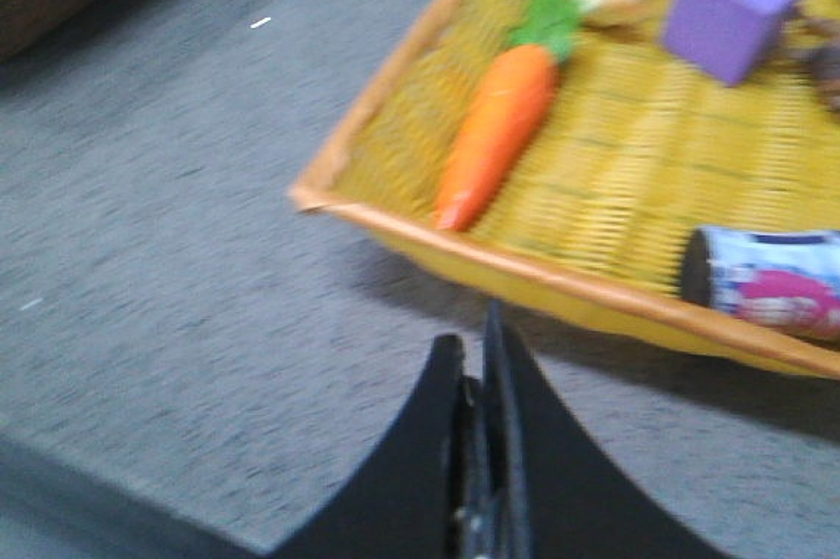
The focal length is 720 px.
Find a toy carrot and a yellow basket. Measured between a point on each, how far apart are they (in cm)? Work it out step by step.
Toy carrot: pixel (515, 96), depth ≈ 39.4 cm
Yellow basket: pixel (649, 153), depth ≈ 41.3 cm
Gap in the image plane ≈ 8.3 cm
Depth gap = 41.3 - 39.4 = 1.9 cm
Total distance = sqrt(gap in the image plane^2 + depth gap^2) = sqrt(8.3^2 + 1.9^2) = 8.5 cm
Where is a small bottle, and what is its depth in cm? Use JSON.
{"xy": [818, 286], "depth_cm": 29.6}
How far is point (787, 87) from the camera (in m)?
0.46
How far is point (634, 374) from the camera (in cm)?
32.1
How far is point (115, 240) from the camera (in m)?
0.36
